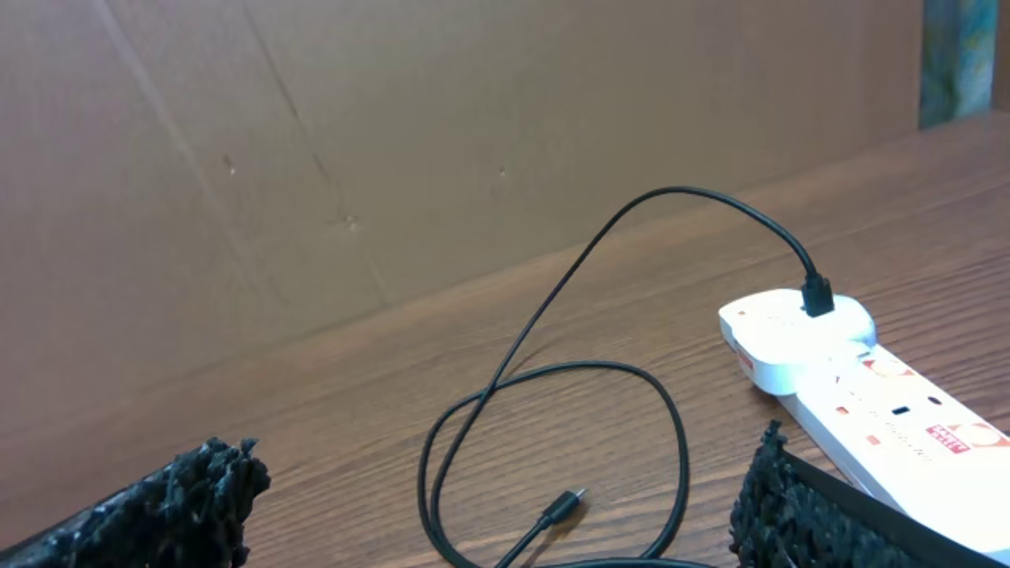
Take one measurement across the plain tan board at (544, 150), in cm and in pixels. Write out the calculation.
True span ≈ 62.4 cm
Edge pixels: (317, 150), (856, 150)
Span in the image = 856 - 317 = 539 px
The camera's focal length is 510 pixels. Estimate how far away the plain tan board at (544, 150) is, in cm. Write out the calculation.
Depth = focal length × true span / span in the image = 510 × 62.4 / 539 = 59.0 cm
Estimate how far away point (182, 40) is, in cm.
53.2
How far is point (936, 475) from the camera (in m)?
0.224
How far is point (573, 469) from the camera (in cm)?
32.9
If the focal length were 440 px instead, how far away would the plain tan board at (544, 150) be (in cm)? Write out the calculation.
Depth = focal length × true span / span in the image = 440 × 62.4 / 539 = 50.9 cm
